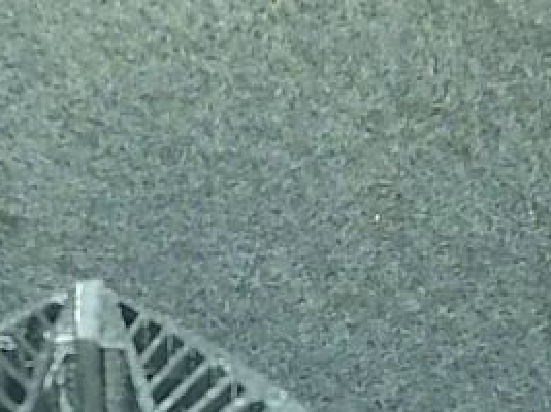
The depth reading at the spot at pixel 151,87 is 179 millimetres.
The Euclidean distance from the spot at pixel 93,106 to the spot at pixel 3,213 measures 27 millimetres.
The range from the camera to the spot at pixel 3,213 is 169 millimetres.
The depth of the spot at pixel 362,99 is 187 millimetres.
